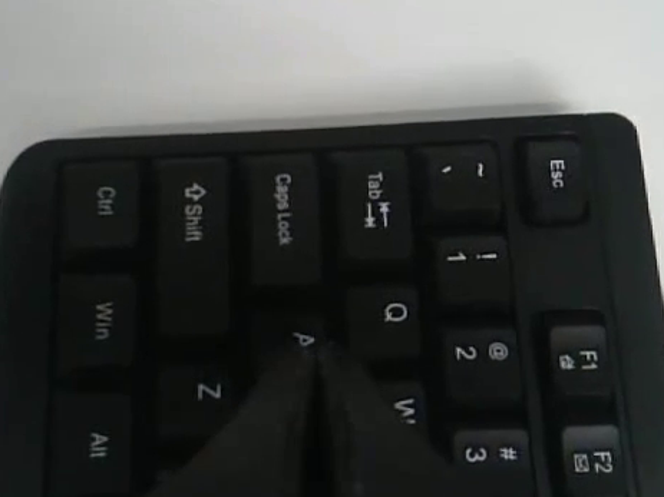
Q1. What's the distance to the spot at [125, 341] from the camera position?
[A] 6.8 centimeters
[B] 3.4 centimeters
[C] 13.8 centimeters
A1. [C] 13.8 centimeters

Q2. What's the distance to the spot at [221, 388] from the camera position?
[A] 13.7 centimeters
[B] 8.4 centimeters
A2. [A] 13.7 centimeters

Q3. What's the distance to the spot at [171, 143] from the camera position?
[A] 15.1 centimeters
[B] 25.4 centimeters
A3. [A] 15.1 centimeters

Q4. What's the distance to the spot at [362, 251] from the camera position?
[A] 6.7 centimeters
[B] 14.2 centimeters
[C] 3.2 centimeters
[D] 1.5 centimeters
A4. [B] 14.2 centimeters

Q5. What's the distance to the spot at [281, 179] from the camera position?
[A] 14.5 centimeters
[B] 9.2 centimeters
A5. [A] 14.5 centimeters

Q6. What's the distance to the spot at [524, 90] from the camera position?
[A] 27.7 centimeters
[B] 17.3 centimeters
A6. [B] 17.3 centimeters

